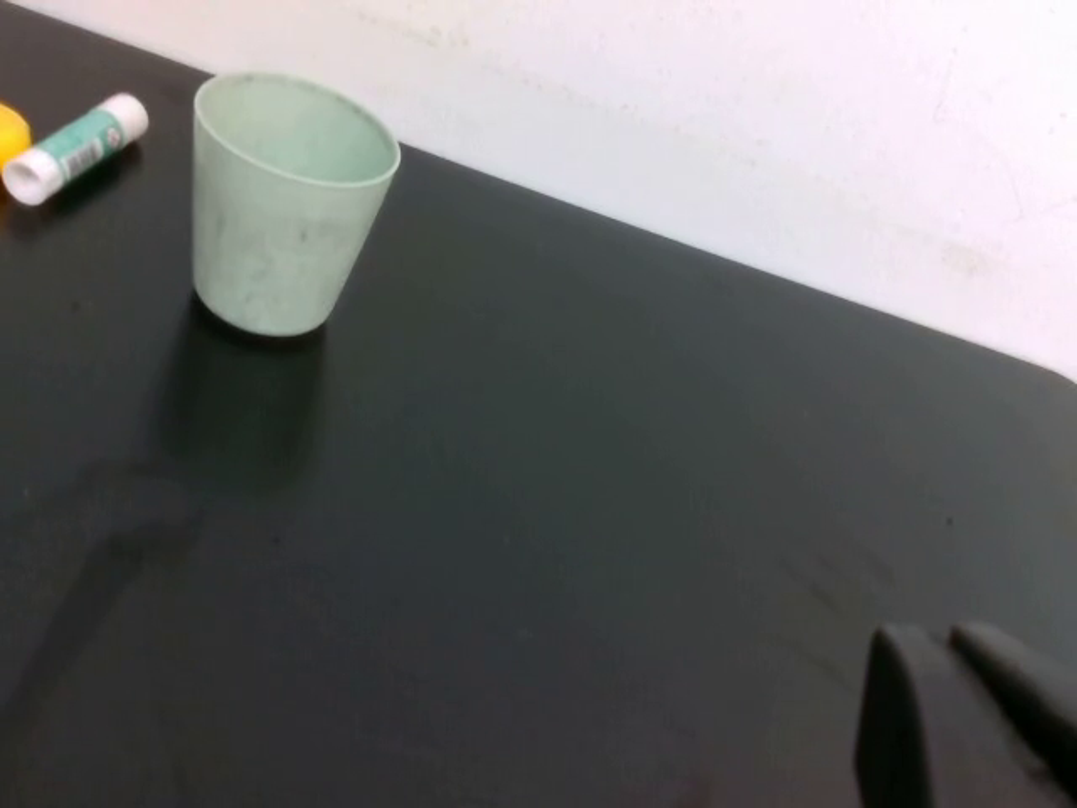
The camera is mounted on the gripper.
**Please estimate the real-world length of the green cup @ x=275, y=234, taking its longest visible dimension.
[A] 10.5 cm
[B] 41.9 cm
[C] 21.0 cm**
[A] 10.5 cm

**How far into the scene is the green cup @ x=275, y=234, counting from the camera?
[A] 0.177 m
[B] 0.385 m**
[B] 0.385 m

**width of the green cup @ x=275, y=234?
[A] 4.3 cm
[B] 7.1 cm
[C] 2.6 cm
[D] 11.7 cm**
[B] 7.1 cm

